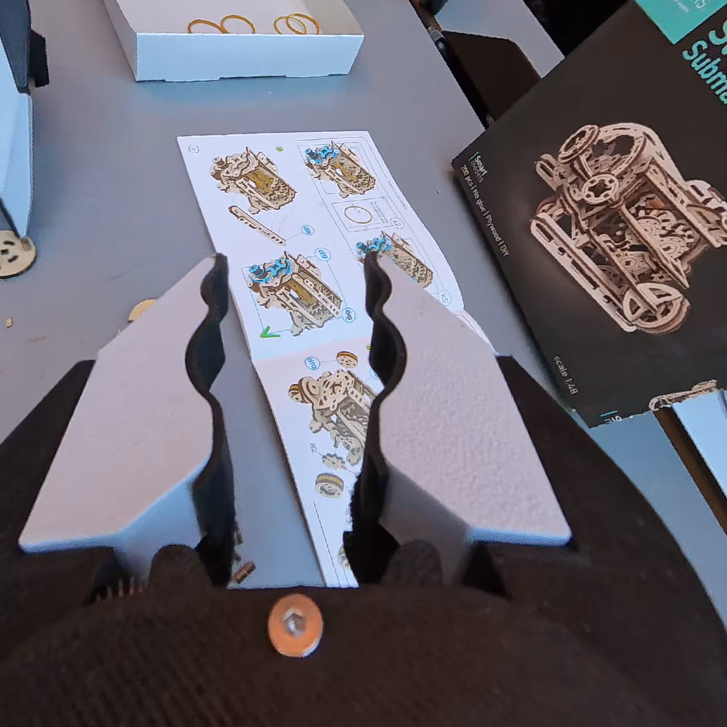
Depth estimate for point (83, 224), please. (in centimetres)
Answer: Roughly 21.9 cm
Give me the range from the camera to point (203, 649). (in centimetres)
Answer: Roughly 5.1 cm
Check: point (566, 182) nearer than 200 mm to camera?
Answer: No
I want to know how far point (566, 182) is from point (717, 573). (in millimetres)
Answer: Roughly 231 mm
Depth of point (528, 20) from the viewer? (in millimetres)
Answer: Roughly 511 mm
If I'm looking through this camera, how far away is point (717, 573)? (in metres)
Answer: Roughly 0.303 m
